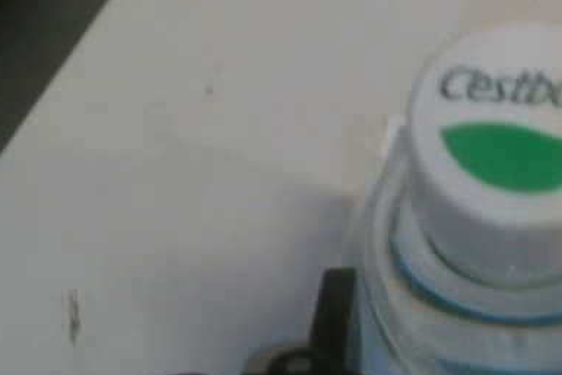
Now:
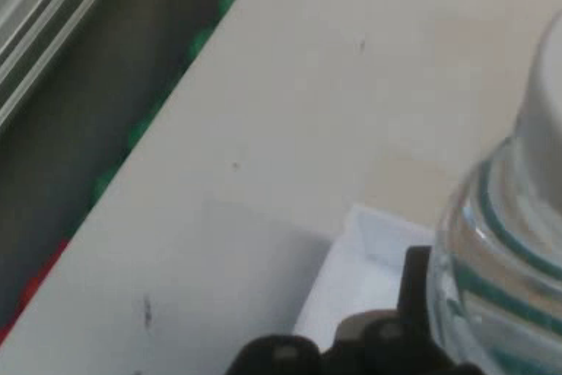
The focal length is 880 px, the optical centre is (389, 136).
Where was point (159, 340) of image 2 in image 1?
[94, 357]
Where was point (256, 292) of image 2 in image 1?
[244, 277]
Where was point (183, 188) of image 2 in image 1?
[131, 127]
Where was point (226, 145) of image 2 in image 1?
[196, 61]
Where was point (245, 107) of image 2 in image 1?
[224, 7]
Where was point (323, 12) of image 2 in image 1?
out of view
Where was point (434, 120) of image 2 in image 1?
[506, 12]
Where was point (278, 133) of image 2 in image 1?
[272, 42]
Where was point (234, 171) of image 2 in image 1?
[208, 98]
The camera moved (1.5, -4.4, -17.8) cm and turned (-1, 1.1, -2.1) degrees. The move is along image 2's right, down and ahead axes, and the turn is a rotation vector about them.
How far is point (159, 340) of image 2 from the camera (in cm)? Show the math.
Same point in image 1: (94, 357)
Lens distortion: small
With the camera's turn undone = (94, 357) rotated by (1, -1.1, 2.1) degrees = (69, 331)
Shift in x = 69 - 159 = -90 px
Pixels from centre = 69 - 389 = -320 px
Depth = (focal length * move right - pixels from centre * move ahead) / shift = (880 * 1.5 - (-320) * (-17.8)) / (-90) = (1320 - 5696) / (-90) = -4376 / (-90) = 48.6 cm
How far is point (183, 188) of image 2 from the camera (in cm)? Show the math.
Same point in image 1: (131, 127)
Lens distortion: small
With the camera's turn undone = (131, 127) rotated by (1, -1.1, 2.1) degrees = (113, 102)
Shift in y = 102 - 188 = -86 px
Pixels from centre = 102 - 136 = -34 px
Depth = (focal length * move down - pixels from centre * move ahead) / shift = (880 * (-4.4) - (-34) * (-17.8)) / (-86) = (-3872 - 605.2) / (-86) = -4477.2 / (-86) = 52.1 cm
